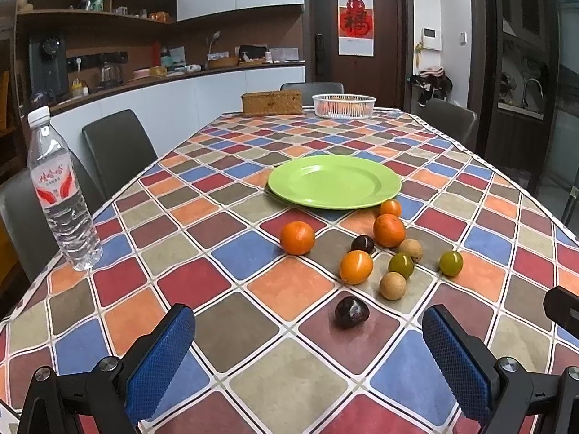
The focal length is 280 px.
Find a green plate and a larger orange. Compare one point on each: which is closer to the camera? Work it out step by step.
Green plate: at (333, 183), depth ≈ 46.9 cm
Larger orange: at (390, 231), depth ≈ 30.5 cm
Comparison: 30.5 < 46.9
Closer: larger orange
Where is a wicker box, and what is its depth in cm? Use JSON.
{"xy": [275, 101], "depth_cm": 106.1}
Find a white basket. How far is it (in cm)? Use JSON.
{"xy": [328, 105], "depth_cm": 100.3}
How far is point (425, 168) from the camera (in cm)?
54.9
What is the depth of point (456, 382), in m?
0.071
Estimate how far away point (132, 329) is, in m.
0.216
